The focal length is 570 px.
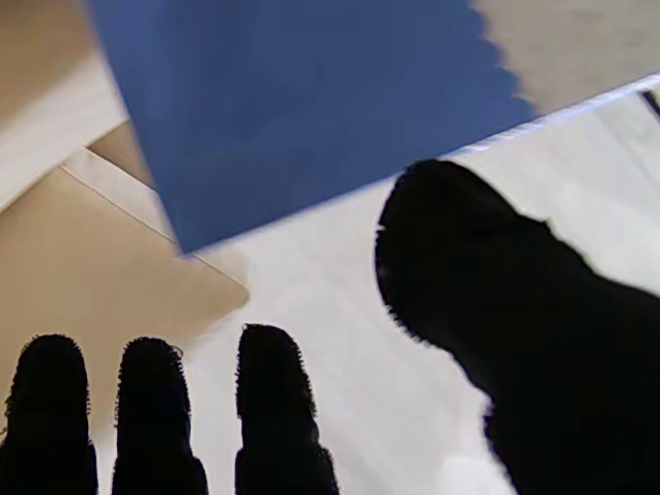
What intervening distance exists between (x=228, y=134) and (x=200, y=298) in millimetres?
382

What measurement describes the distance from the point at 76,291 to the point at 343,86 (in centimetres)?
35.8

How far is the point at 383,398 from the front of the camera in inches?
23.99

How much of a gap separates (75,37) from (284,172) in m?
0.42

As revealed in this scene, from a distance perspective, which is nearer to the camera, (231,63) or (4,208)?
(231,63)

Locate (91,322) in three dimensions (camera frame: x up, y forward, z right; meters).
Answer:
(-0.063, 0.443, -0.198)

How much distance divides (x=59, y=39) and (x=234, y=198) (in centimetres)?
41.5

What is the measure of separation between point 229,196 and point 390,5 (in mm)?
73

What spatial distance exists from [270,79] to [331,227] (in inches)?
19.02

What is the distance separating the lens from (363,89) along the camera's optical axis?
17.0 cm

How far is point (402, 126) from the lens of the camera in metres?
0.17

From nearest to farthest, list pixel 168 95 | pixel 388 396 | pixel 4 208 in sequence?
pixel 168 95 → pixel 4 208 → pixel 388 396

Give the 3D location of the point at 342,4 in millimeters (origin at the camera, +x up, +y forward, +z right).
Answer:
(70, 170, 3)

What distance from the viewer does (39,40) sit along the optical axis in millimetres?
460

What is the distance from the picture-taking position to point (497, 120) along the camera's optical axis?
0.18 meters

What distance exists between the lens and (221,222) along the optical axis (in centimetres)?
15.9

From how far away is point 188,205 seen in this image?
0.16m

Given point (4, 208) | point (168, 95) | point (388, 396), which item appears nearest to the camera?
point (168, 95)

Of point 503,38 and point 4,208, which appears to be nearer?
point 503,38

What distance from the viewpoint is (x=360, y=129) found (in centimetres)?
16.9

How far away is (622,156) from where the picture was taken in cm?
107.5

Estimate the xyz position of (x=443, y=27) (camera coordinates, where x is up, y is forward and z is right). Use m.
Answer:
(0.064, 0.176, 0.031)
